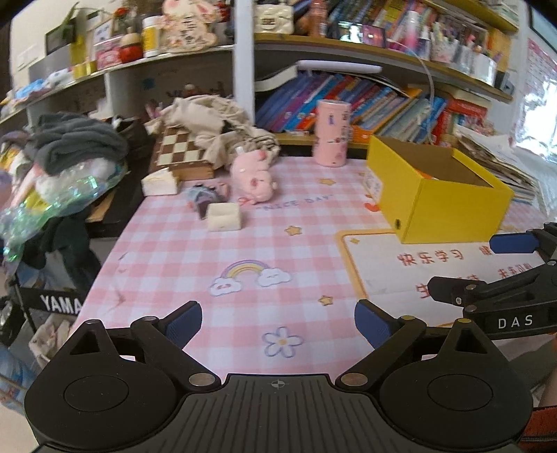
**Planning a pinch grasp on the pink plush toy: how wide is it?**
Around 68 mm

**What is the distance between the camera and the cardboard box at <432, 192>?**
Around 329 mm

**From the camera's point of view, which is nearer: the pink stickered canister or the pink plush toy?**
The pink plush toy

